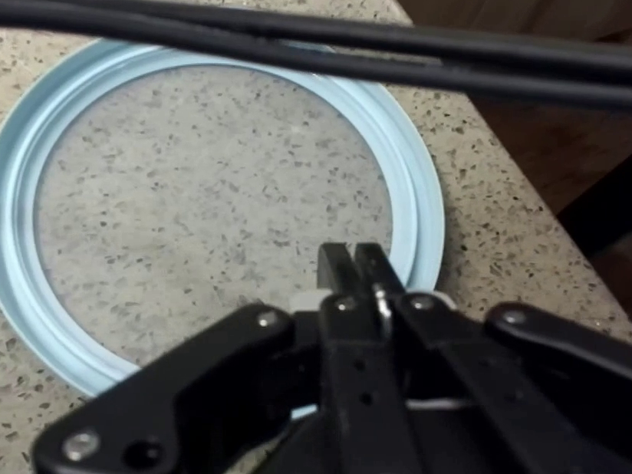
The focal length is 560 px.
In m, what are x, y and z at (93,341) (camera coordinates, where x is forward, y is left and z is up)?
(0.203, 0.083, -0.039)

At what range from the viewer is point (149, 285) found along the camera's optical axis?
0.719ft

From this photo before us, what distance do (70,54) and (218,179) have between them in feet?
0.28

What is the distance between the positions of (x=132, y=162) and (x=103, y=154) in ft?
0.04

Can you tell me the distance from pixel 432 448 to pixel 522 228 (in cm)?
19.9

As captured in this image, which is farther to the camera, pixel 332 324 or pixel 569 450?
pixel 332 324

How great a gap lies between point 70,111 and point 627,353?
0.735 feet

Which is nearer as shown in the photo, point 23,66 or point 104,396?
point 104,396

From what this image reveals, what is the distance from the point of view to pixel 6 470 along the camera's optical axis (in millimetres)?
184

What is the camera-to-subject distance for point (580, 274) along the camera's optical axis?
264 millimetres

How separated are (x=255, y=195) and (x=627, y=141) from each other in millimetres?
1493

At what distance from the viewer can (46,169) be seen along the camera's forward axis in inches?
9.05

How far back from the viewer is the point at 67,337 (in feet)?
0.65

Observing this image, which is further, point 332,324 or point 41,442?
point 332,324

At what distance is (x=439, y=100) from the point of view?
0.29 metres

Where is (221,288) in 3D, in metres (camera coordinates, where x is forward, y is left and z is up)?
(0.225, 0.039, -0.021)

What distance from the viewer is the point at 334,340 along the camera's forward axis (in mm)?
107

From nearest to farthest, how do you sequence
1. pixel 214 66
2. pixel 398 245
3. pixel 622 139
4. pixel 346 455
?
1. pixel 346 455
2. pixel 398 245
3. pixel 214 66
4. pixel 622 139

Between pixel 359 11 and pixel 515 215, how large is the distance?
5.37 inches

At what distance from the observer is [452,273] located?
0.25 m

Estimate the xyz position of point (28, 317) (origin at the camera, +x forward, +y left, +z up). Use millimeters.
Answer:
(198, 106, -30)

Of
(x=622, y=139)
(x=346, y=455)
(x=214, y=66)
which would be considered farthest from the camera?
(x=622, y=139)

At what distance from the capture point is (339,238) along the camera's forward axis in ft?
0.80
